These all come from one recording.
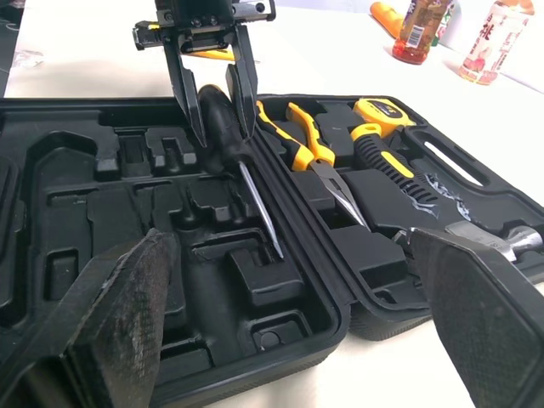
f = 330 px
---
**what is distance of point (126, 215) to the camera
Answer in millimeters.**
183 mm.

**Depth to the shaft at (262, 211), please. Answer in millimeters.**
200 mm.

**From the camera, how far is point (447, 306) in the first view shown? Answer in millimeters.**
80 mm.

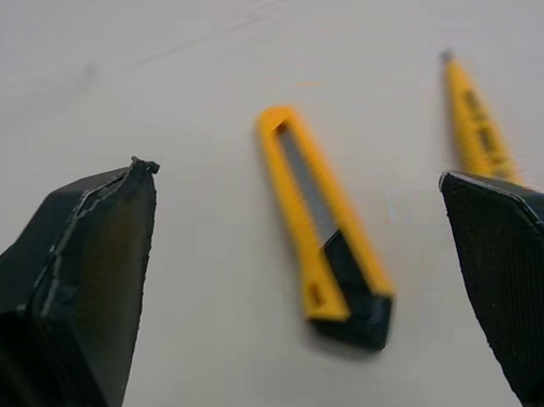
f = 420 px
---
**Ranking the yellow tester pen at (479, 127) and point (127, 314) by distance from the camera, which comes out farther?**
The yellow tester pen at (479, 127).

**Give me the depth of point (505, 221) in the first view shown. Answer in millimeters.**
229 mm.

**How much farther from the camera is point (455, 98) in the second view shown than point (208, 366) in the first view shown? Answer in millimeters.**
100 mm.

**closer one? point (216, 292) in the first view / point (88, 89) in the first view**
Point (216, 292) in the first view.

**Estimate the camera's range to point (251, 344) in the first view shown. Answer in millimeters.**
151 mm.

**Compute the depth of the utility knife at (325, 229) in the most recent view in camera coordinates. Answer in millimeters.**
200 mm.

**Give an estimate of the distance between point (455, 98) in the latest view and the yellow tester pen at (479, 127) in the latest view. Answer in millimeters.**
30 mm.

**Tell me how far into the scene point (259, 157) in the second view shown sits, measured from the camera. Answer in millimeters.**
256 mm.

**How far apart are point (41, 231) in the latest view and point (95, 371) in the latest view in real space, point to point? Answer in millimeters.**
22 mm.

